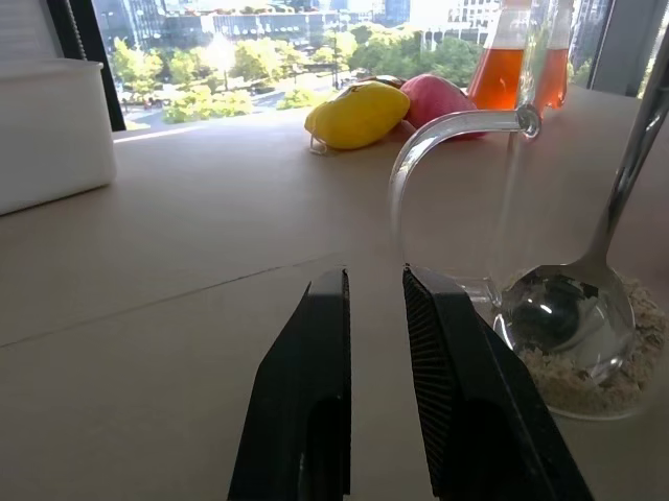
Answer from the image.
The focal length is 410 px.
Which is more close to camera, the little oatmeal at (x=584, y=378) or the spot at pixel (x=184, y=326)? The little oatmeal at (x=584, y=378)
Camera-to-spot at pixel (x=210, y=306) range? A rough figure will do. 21 cm
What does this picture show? A dark two-fingered gripper reaches over a pale surface by a window, near a clear container holding a metal spoon and a grainy material, with yellow and pink fruit-like objects, a flask of orange liquid and a white container further back.
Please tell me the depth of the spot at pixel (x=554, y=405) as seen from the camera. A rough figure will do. 14 cm
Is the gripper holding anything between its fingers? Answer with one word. No
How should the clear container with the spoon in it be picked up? Grip it gently by its curved handle and keep it upright so the contents and spoon don't spill out.
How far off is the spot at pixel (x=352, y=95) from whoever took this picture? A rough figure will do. 40 cm
